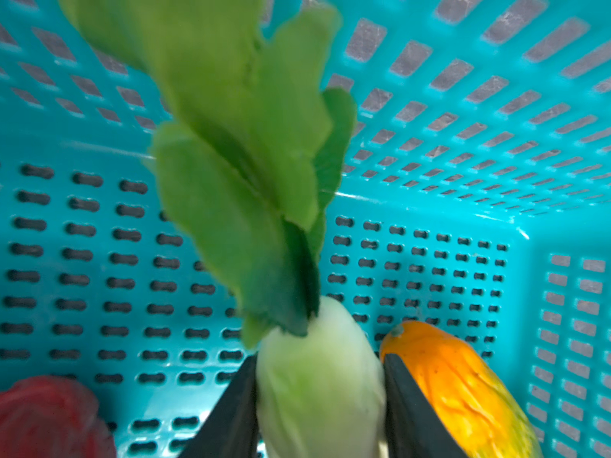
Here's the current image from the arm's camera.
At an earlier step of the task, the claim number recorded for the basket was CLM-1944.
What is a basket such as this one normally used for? Holding and carrying items.
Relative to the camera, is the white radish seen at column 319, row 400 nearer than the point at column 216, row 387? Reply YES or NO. YES.
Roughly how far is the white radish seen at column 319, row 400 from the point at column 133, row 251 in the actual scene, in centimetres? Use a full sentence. The 3D distance between the white radish seen at column 319, row 400 and the point at column 133, row 251 comes to 8.8 cm.
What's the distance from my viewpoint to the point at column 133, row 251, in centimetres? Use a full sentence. The point at column 133, row 251 sits 10.6 cm from the camera.
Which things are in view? Basket, leafy pale vegetable, orange-yellow item, red item, gripper.
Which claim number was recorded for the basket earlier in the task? The claim number recorded for the basket was CLM-1944.
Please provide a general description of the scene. A dark two-fingered gripper holds a pale, rounded vegetable-like item with green leaves over a turquoise basket with slotted walls. A glossy orange-and-yellow item lies to the right, and part of a dark red item is visible at the lower left.
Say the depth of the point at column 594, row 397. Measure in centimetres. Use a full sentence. In camera coordinates, the point at column 594, row 397 has a depth of 12.8 cm.
